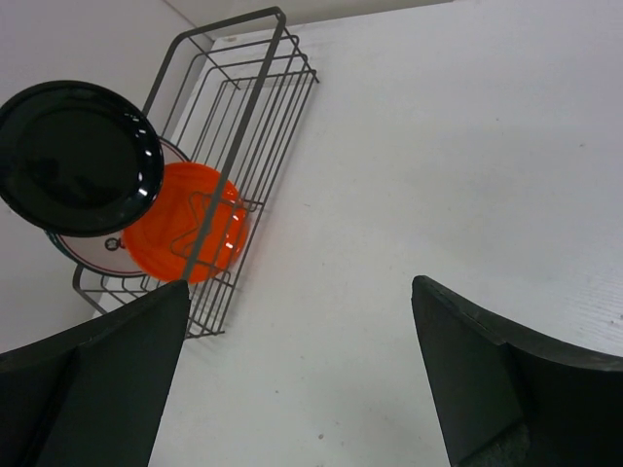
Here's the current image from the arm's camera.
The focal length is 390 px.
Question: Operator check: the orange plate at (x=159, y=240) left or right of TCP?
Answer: Aligning the TCP with the orange plate at (x=159, y=240) requires a shift to the left.

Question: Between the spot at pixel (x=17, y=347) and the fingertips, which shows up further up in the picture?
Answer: The fingertips are further up in the picture.

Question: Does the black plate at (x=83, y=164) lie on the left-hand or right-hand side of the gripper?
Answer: The black plate at (x=83, y=164) lies to the gripper's left.

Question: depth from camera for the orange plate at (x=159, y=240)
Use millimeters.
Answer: The range from the camera to the orange plate at (x=159, y=240) is 454 mm.

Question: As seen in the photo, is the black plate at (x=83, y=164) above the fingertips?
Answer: Yes.

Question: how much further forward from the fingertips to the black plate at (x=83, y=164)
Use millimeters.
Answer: To be level with the black plate at (x=83, y=164), the gripper must still advance 215 mm.

